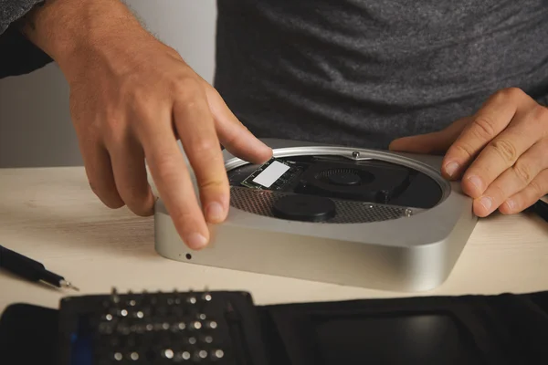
**Question:** Please estimate the real-world length of the mac mini computer, taking its longest visible dimension. Give it in cm. No need to be exact.
**Answer:** around 21 cm

**Question:** Any idea how far the circular fan at (344, 177) is from the mac mini computer at (335, 219)? Give it in cm. No need to be exact.
**Answer:** around 8 cm

